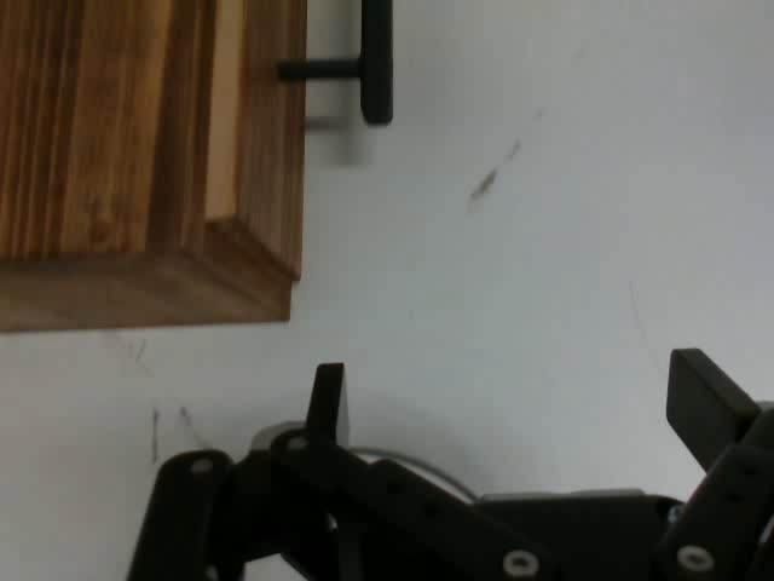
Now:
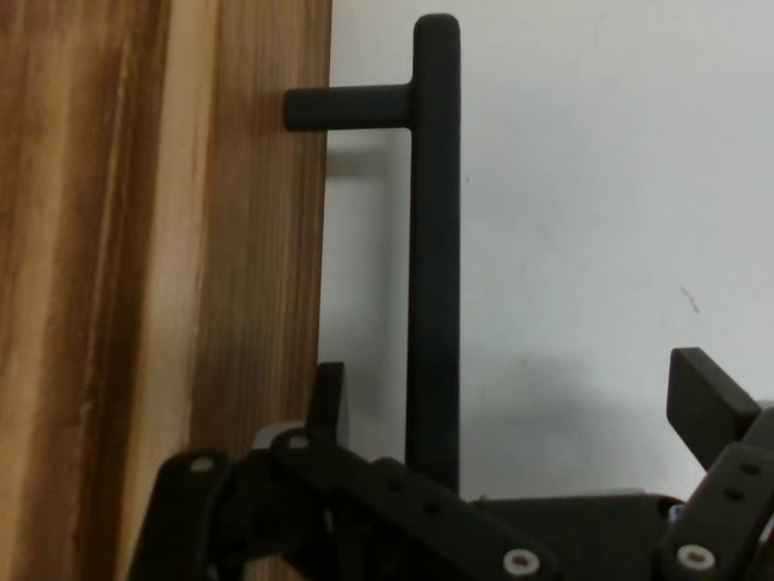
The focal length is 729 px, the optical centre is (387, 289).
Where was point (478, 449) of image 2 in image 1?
[408, 92]
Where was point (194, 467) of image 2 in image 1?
on the gripper
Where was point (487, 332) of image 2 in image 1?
[414, 28]
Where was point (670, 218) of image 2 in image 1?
out of view
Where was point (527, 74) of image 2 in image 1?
out of view
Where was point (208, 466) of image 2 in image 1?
on the gripper
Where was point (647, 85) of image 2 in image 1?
out of view
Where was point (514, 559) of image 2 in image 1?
on the gripper
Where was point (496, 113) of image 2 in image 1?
out of view
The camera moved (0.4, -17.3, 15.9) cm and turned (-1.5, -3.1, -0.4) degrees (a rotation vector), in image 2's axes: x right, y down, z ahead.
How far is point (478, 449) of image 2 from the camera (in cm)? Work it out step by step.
In image 1: (408, 92)
Lens distortion: small
Corrected for the turn = (408, 92) rotated by (1.5, 3.1, 0.4) degrees = (449, 71)
Disparity in y = 71 - 449 = -378 px
Pixels from centre = 71 - 289 = -218 px
Depth = (focal length * move down - pixels from centre * move ahead) / disparity = (729 * (-17.3) - (-218) * 15.9) / (-378) = (-12611.7 - (-3466.2)) / (-378) = -9145.5 / (-378) = 24.2 cm
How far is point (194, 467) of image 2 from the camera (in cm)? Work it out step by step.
In image 1: it moves with the camera, so can't triangulate
Depth: about 12.5 cm
